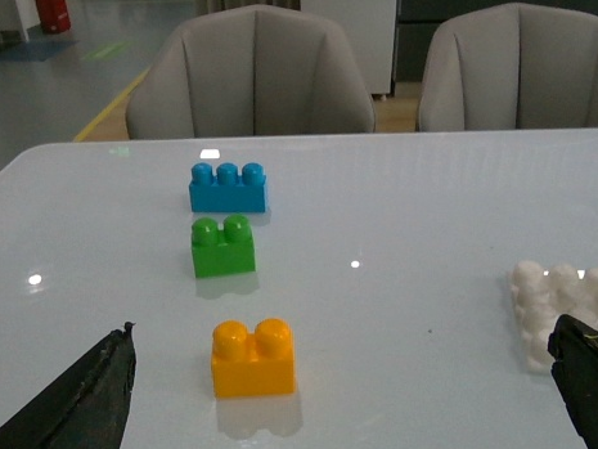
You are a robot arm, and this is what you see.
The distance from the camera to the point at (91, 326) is 18.8 in.
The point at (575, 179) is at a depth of 28.9 in.
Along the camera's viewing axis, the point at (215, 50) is 40.6 in out.
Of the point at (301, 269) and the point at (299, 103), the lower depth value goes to the point at (301, 269).
